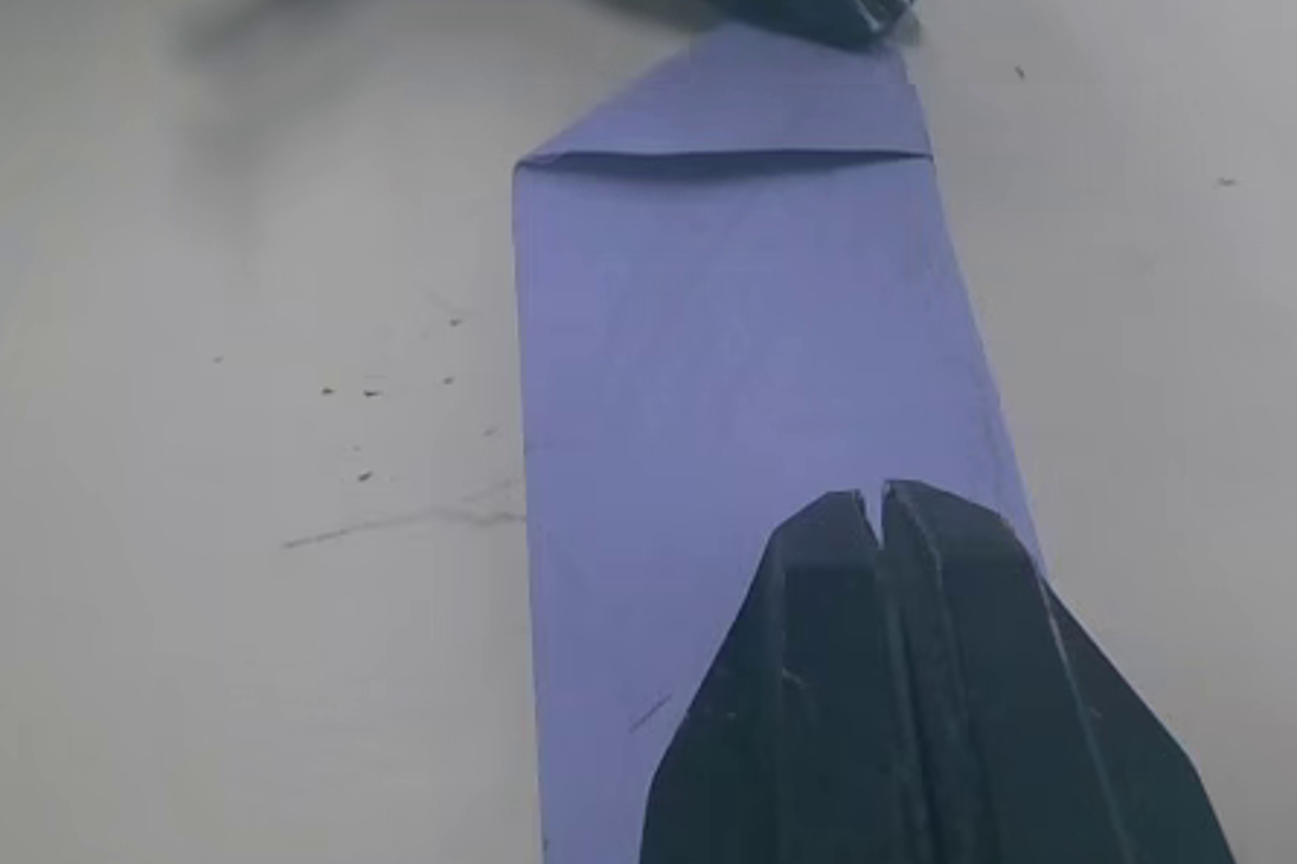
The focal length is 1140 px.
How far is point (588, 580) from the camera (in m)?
0.110
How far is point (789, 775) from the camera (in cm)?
6.3
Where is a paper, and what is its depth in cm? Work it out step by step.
Location: (745, 330)
Opposite edges: (527, 479), (1009, 454)
Size in pixels = sqrt((1009 - 527)**2 + (479 - 454)**2) = 483 px
Actual size ~ 4.9 cm
Distance = focal length * actual size / size in pixels = 1140 * 4.9 / 483 = 11.6 cm
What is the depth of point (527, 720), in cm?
10.4
